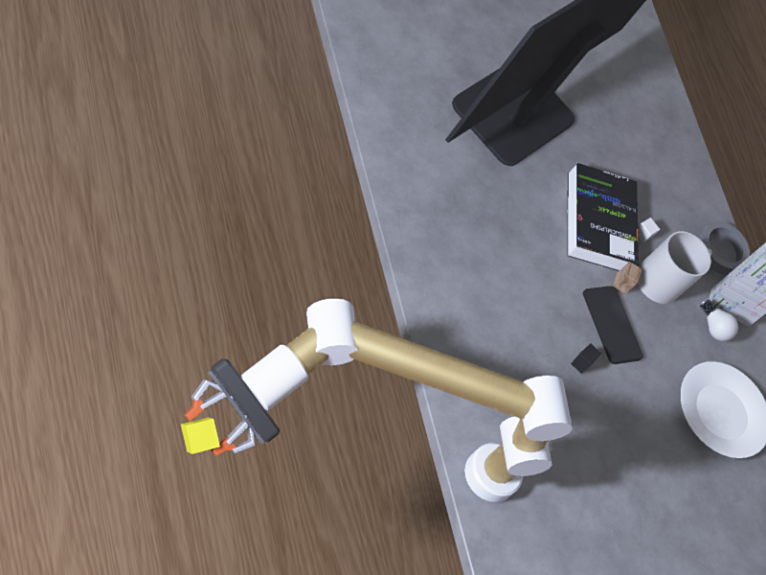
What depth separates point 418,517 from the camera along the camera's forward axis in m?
3.30

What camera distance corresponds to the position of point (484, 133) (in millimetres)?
2916

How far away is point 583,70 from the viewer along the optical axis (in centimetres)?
311.2

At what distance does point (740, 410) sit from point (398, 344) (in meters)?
0.82

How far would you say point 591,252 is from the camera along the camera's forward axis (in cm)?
285.4

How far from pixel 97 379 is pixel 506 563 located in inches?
40.86

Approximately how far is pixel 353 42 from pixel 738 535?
1111 mm

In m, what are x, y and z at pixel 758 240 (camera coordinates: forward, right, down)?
(4.087, 0.966, -0.122)

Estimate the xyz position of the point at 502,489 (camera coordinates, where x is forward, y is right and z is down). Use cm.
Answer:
(253.0, 19.0, 32.1)

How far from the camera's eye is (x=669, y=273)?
2829 mm

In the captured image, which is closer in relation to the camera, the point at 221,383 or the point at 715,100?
the point at 221,383

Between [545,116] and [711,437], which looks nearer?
[711,437]

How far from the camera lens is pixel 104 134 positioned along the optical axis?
3.45 metres

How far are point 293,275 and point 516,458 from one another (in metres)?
1.15

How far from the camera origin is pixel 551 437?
2.35 m

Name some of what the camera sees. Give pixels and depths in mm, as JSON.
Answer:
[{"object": "book", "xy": [602, 218], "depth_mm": 2895}, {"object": "block", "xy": [586, 358], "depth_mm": 2721}]

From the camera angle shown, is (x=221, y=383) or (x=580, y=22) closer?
(x=221, y=383)

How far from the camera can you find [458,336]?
8.806 feet
